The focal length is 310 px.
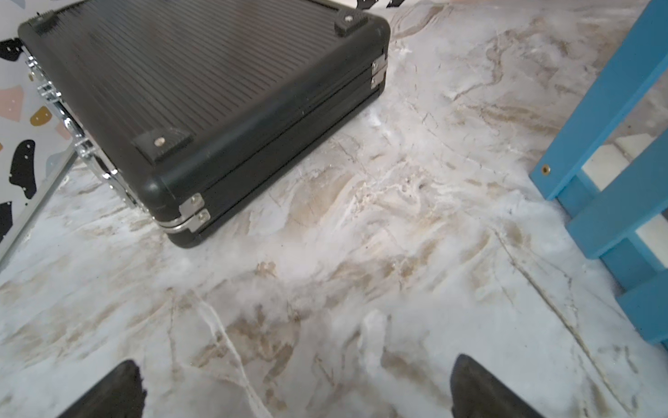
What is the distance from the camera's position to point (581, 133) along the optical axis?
18.0 cm

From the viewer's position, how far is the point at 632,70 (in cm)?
15.2

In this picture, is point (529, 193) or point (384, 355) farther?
point (529, 193)

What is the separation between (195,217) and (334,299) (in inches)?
3.59

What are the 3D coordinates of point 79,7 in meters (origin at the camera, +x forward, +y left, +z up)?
(0.270, 0.254, 0.188)

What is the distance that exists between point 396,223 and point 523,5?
0.300 metres

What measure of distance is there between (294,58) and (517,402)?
19.7 centimetres

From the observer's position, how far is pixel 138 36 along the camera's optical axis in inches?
9.00

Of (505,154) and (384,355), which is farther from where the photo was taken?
(505,154)

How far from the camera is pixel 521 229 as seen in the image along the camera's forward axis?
199 millimetres

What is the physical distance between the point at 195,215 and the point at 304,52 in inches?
4.91

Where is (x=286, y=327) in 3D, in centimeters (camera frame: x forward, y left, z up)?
(16.6, 2.7, -6.0)

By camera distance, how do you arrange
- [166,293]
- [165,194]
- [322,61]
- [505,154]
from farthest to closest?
[505,154]
[322,61]
[166,293]
[165,194]

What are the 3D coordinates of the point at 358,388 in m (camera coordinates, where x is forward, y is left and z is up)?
(0.151, -0.010, -0.080)

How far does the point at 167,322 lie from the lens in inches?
6.55

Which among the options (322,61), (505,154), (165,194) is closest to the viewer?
(165,194)

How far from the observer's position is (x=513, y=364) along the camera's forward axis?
6.23 inches

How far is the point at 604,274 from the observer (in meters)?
0.183

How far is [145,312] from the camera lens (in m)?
0.169

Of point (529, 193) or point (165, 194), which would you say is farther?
point (529, 193)

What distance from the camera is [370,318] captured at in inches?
6.67

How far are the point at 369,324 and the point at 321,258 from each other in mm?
44

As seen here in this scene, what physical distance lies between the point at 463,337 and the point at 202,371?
0.134 meters
